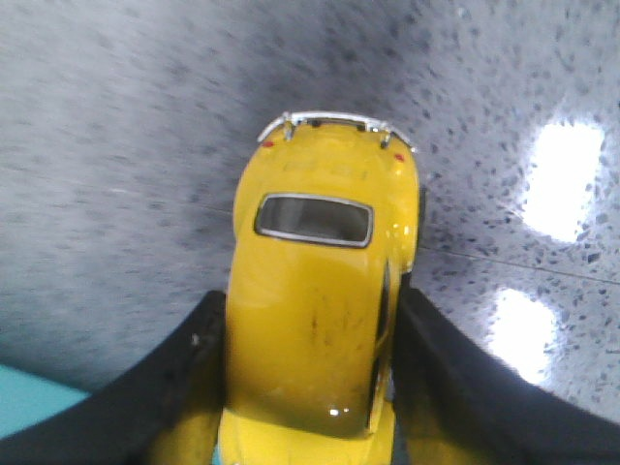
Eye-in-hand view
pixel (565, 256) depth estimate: 5.4 in
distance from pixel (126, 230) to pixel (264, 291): 3.6 in
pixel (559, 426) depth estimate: 2.5 in
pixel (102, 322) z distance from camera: 7.3 in
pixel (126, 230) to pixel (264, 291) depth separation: 2.9 in
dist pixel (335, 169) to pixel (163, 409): 2.4 in
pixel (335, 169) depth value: 4.2 in
